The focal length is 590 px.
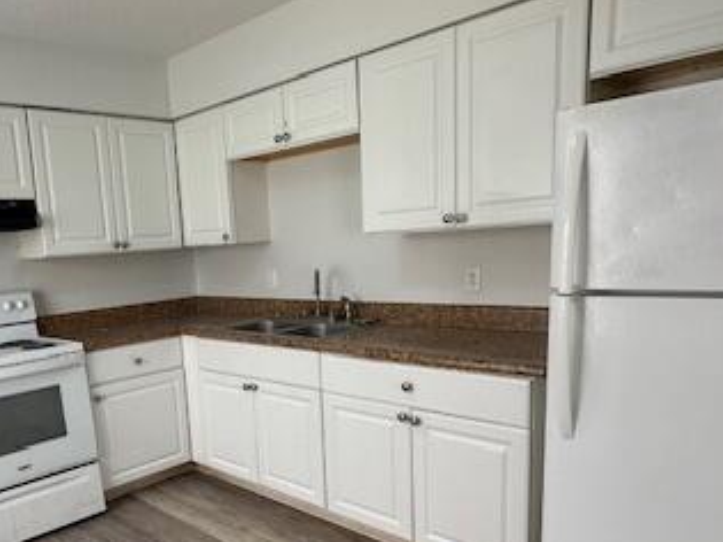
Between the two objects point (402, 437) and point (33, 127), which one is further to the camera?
point (33, 127)

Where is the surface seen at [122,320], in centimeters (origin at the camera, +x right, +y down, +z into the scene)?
(-151, 31, 351)

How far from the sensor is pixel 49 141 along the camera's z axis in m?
2.92

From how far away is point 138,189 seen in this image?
131 inches

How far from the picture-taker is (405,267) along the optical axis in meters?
3.07

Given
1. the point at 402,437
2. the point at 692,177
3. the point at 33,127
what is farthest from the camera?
the point at 33,127

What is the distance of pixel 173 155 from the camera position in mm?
3538

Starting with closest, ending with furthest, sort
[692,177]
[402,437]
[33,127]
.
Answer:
[692,177]
[402,437]
[33,127]

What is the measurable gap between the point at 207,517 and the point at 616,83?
97.5 inches

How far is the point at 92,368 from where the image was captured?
2814 mm

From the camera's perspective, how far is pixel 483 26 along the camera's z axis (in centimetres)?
243

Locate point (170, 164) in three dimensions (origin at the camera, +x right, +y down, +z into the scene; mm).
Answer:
(-1164, -623, 3513)

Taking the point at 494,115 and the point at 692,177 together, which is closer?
the point at 692,177

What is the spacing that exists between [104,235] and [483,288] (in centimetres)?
198

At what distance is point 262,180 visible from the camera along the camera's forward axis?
3558 millimetres

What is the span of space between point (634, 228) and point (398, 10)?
1415 mm

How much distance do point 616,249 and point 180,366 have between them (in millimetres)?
2328

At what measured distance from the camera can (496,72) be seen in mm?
2399

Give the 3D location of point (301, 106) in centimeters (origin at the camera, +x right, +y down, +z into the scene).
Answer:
(-32, -75, 295)

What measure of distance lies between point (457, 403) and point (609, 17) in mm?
1318

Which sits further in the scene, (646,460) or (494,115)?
(494,115)

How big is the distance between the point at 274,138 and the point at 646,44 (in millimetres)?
1559

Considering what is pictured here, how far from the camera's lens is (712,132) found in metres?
1.63
